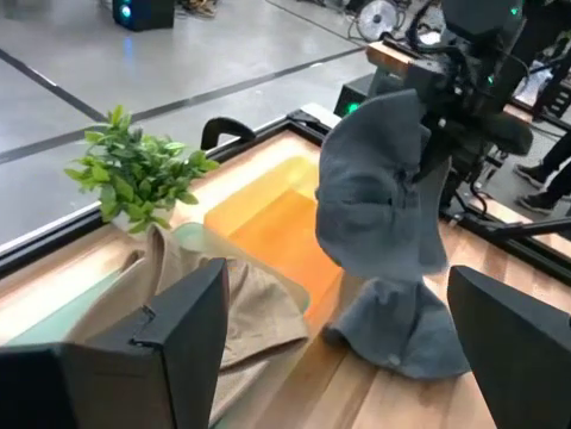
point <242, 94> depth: 2.9m
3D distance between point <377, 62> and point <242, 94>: 1.4m
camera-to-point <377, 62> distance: 1.8m
